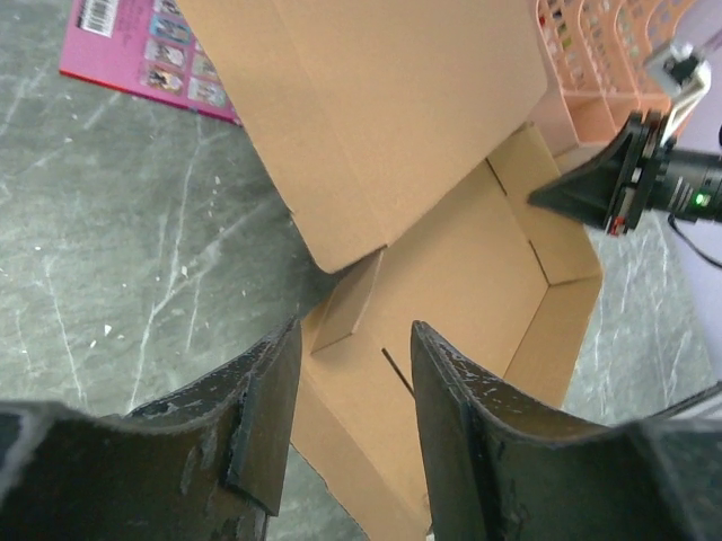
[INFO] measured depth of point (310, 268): 391 mm
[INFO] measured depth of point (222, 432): 72 mm
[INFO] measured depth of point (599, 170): 400 mm
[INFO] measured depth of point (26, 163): 307 mm
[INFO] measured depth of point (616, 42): 586 mm
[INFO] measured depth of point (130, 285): 321 mm
